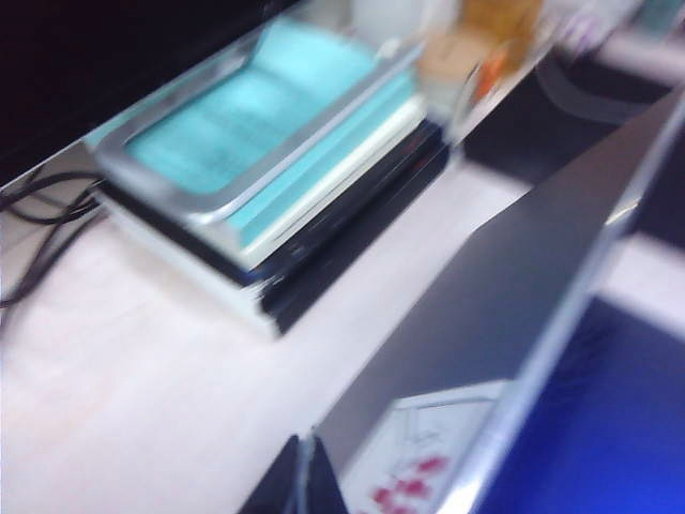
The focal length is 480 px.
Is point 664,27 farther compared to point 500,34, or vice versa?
point 664,27

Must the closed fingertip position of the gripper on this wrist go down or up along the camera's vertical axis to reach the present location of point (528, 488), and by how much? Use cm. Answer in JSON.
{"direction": "down", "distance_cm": 10.9}

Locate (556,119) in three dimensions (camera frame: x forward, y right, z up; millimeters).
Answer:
(577, 241, 164)

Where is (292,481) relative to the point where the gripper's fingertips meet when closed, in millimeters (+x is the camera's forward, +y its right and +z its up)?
(-10, -1, -1)

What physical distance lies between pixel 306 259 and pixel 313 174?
7.1 cm

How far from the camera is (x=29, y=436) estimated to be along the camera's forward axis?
34.9cm

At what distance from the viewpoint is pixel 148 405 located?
362mm

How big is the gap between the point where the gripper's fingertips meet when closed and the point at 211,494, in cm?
27.1

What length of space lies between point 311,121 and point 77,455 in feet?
1.014

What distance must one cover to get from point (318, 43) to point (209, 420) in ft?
1.236

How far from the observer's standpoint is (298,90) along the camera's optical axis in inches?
17.72

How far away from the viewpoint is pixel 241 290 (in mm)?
370

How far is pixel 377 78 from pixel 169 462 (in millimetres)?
363

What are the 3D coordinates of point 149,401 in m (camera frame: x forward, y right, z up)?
(0.364, -0.151, -0.107)

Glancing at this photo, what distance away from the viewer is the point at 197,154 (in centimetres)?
39.2

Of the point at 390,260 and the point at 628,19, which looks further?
the point at 628,19

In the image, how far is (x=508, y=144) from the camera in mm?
549

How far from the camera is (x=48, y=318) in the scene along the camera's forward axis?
410 millimetres

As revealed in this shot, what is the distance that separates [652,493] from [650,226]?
260 millimetres

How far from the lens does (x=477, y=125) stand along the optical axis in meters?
0.569

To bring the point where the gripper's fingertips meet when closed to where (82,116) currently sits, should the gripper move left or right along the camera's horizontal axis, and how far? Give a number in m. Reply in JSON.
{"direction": "left", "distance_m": 0.143}

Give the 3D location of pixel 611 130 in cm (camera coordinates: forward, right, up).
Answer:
(56.4, 30.0, 14.8)

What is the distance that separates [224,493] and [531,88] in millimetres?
565

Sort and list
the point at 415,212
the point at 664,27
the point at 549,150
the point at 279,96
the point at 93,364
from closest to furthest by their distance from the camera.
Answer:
the point at 93,364
the point at 279,96
the point at 415,212
the point at 549,150
the point at 664,27

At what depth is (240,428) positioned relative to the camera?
13.80 inches

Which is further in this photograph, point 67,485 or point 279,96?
point 279,96

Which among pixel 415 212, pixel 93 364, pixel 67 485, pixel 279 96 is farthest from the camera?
pixel 415 212
